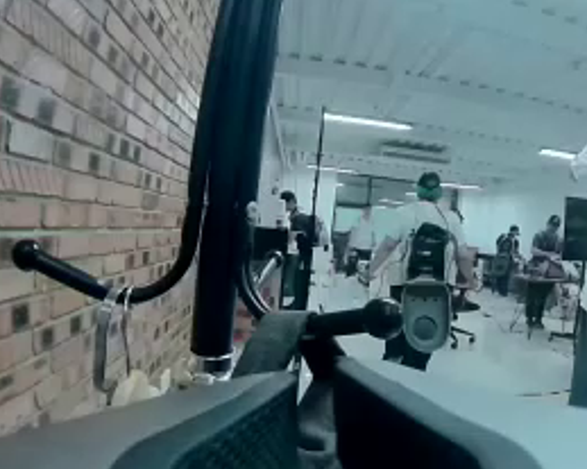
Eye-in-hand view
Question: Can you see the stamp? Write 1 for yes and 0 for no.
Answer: 0

